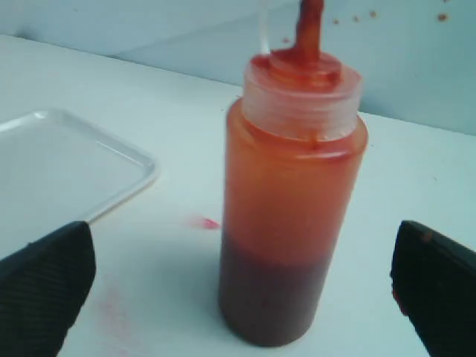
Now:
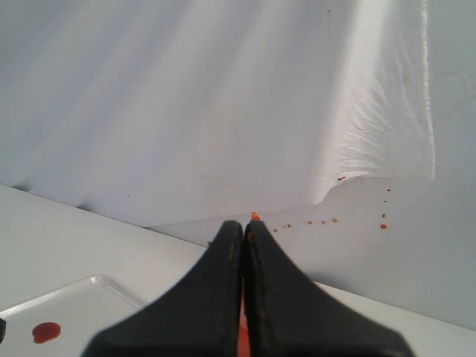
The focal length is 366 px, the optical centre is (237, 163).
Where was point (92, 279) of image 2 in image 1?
[37, 114]
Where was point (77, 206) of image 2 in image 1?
[16, 35]
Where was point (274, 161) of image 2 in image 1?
out of view
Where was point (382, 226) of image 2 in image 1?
[441, 16]
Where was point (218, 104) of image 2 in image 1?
out of view
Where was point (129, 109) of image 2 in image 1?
out of view
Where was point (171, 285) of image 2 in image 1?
[149, 118]
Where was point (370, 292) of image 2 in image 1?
[408, 112]
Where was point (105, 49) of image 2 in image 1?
out of view
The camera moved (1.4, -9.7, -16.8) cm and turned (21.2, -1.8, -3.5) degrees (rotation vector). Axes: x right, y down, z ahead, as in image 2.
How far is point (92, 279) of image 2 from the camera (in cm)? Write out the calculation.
Match in image 1: (37, 114)
Lens distortion: small
Without the rotation = (37, 114) rotated by (-21.2, 1.8, 3.5) degrees = (48, 239)
Shift in x = 48 - 92 = -44 px
Pixels from centre = 48 - 237 = -189 px
Depth = (focal length · move right - pixels from centre · move ahead) / shift = (366 · 1.4 - (-189) · (-16.8)) / (-44) = (512.4 - 3175.2) / (-44) = -2662.8 / (-44) = 60.5 cm
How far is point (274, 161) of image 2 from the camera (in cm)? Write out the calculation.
Match in image 1: out of view, so can't triangulate
Depth ≈ 64.7 cm
